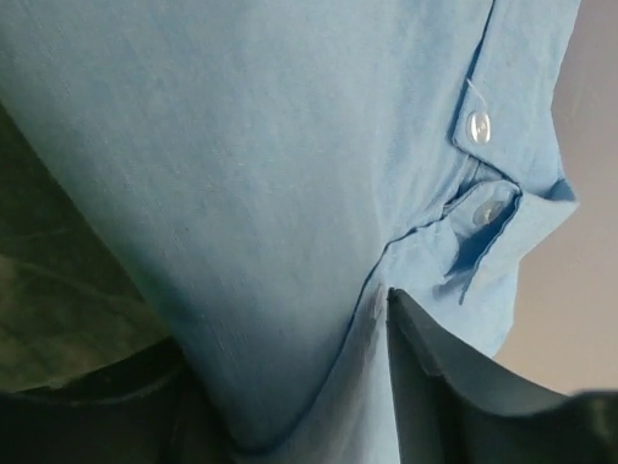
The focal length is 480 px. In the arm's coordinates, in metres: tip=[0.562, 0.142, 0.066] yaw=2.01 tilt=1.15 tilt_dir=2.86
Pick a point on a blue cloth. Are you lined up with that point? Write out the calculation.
Blue cloth: at (250, 110)
Where the gripper would land, going straight down: (325, 296)
Offset right in the image ≈ -0.045 m
Offset up in the image ≈ 0.050 m
Image right, in the arm's axes = (cos(yaw), sin(yaw)) = (cos(2.01), sin(2.01)) = (-0.425, 0.905)
Image up, in the arm's axes = (-sin(yaw), cos(yaw)) = (-0.905, -0.425)
Move = offset right · image right + offset up · image up = -0.045 · (-0.425, 0.905) + 0.050 · (-0.905, -0.425) = (-0.026, -0.062) m
Target = tip + move = (0.562, 0.142) + (-0.026, -0.062) = (0.536, 0.080) m
Length of the move = √((-0.026)² + (-0.062)²) = 0.067 m
Lined up (within 0.02 m)? 0.067 ≥ 0.02, so no
